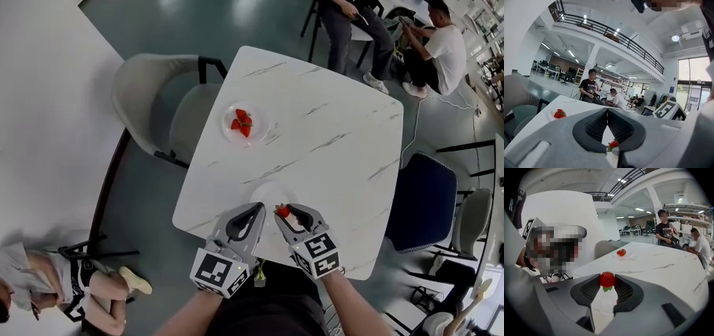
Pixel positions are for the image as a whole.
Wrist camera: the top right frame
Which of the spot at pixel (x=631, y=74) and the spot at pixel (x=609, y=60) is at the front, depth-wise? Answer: spot at pixel (x=609, y=60)
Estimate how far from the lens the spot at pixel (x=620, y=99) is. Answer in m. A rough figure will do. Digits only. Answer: 1.8
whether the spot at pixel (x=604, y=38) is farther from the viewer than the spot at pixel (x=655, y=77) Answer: no
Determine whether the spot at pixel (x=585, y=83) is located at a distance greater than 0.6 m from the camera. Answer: yes
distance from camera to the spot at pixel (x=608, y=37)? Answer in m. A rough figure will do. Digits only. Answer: 2.5
